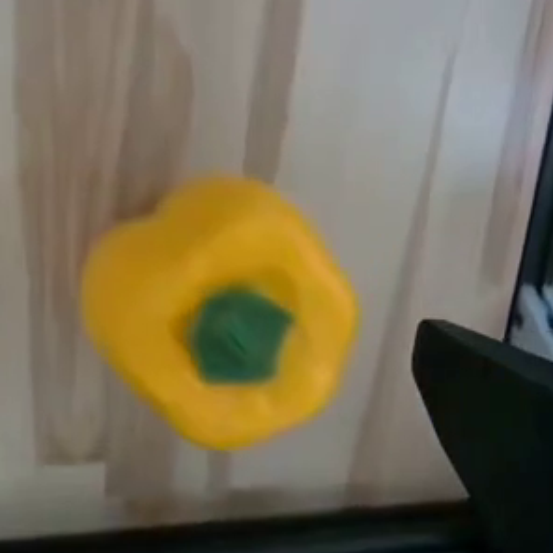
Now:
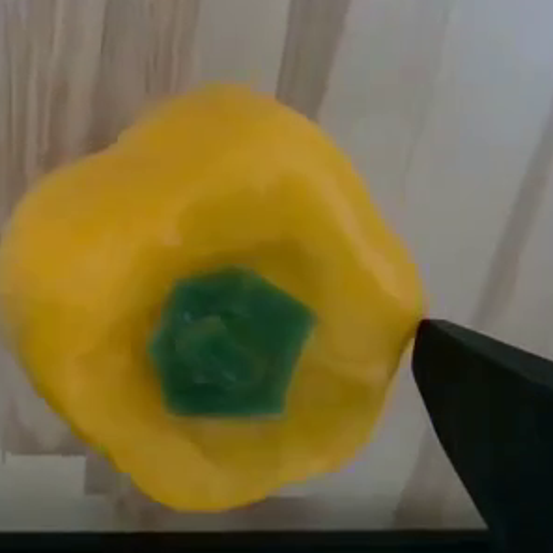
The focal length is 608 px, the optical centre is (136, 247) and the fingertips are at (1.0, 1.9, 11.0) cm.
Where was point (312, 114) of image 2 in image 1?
[274, 186]
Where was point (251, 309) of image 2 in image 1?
[253, 311]
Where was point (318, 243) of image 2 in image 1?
[292, 269]
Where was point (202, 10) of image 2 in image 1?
[191, 116]
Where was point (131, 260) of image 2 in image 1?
[174, 282]
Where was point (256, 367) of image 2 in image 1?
[259, 347]
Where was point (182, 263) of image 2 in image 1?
[207, 283]
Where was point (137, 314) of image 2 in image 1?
[178, 318]
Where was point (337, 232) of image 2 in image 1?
[308, 256]
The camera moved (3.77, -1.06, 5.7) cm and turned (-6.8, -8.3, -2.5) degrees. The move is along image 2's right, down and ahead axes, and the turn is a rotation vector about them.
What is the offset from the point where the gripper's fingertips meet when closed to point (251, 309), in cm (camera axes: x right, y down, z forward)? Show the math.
In image 1: (253, 311)
Lens distortion: small
Without the rotation = (253, 311) rotated by (6.8, 8.3, 2.5) degrees = (345, 247)
Shift in x = 345 − 251 = 94 px
Pixels from centre = 345 − 136 = 209 px
Depth = (focal length × move right − pixels from centre × move ahead) / shift = (608 × 3.77 − 209 × 5.7) / 94 = (2292.16 − 1191.3) / 94 = 1100.86 / 94 = 11.7 cm
Right of the camera = (x − centre x) × depth / focal length = (251 − 136) × 11.7 / 608 = 2.2 cm
Down from the camera = (y − centre y) × depth / focal length = (309 − 247) × 11.7 / 608 = 1.2 cm
Offset = (right, down, depth) − fingertips = (2.2, 1.2, 11.7) − (1.0, 1.9, 11.0) = (1.2, -0.7, 0.7) cm
If I closed now, would that point be between the fingertips? maybe
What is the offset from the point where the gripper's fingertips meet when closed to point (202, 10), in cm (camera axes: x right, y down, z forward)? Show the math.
In image 1: (191, 116)
Lens distortion: small
Without the rotation = (191, 116) rotated by (6.8, 8.3, 2.5) degrees = (293, 38)
Shift in x = 293 − 202 = 91 px
Pixels from centre = 293 − 136 = 157 px
Depth = (focal length × move right − pixels from centre × move ahead) / shift = (608 × 3.77 − 157 × 5.7) / 91 = (2292.16 − 894.9) / 91 = 1397.26 / 91 = 15.4 cm
Right of the camera = (x − centre x) × depth / focal length = (202 − 136) × 15.4 / 608 = 1.7 cm
Down from the camera = (y − centre y) × depth / focal length = (10 − 247) × 15.4 / 608 = -6.0 cm
Offset = (right, down, depth) − fingertips = (1.7, -6.0, 15.4) − (1.0, 1.9, 11.0) = (0.7, -7.9, 4.4) cm
If I closed now, would that point be between the fingertips? no
